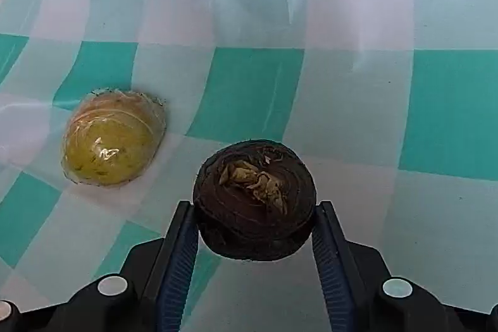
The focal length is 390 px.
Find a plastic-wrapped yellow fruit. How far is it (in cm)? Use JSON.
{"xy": [114, 139], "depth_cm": 19.1}
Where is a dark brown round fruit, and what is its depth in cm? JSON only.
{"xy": [255, 199], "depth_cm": 11.2}
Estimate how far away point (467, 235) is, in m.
0.126
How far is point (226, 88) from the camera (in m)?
0.216
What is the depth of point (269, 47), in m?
0.213
